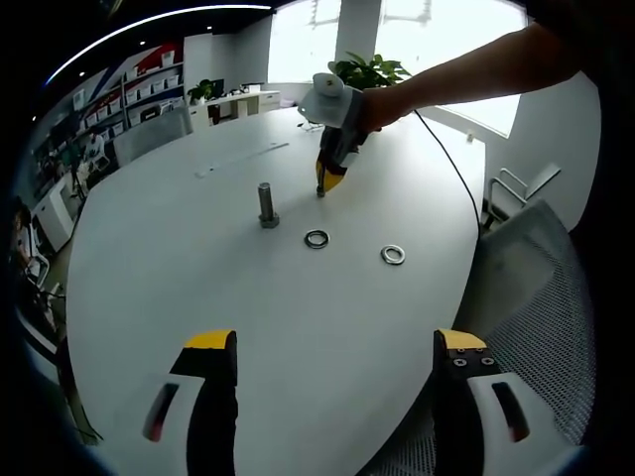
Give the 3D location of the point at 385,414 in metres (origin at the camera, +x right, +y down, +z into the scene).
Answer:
(0.052, 0.159, 0.141)

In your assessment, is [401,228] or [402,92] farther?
[401,228]

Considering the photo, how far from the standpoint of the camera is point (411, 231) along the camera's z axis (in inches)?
12.92

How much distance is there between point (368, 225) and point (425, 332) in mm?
185

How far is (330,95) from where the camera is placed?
210 mm

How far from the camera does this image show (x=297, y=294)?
23.3cm

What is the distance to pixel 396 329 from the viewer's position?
208mm

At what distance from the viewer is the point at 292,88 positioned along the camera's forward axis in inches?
101.85

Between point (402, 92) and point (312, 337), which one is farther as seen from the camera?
point (402, 92)

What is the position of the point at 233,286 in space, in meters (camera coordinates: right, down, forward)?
(-0.115, 0.052, 0.230)

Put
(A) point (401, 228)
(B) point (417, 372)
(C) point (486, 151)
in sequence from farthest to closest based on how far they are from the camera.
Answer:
(C) point (486, 151), (A) point (401, 228), (B) point (417, 372)

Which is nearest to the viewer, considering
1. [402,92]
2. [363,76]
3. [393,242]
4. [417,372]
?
[417,372]

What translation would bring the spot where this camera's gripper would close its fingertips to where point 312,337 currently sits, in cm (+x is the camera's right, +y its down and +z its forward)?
(-2.1, 3.7, 8.1)

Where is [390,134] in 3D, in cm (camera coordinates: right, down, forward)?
(26.4, -46.9, 79.6)

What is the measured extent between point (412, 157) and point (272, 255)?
1.829 feet

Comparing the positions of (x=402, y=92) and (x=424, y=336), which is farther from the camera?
(x=402, y=92)

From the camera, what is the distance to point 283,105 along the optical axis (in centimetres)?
259.7

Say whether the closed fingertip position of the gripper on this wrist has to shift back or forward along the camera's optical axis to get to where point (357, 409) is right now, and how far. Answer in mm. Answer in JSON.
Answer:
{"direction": "forward", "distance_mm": 30}

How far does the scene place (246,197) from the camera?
0.36 m

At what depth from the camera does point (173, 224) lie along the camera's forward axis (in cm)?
30.0

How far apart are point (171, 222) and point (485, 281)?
0.54m

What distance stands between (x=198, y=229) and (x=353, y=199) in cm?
27.7

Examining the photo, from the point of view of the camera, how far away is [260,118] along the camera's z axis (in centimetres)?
89.1

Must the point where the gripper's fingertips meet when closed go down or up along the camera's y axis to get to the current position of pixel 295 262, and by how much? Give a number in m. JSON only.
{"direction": "up", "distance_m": 0.034}

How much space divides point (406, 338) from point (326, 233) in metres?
0.18

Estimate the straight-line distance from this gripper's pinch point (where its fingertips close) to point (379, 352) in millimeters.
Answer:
102

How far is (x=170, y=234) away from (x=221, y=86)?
2936 mm
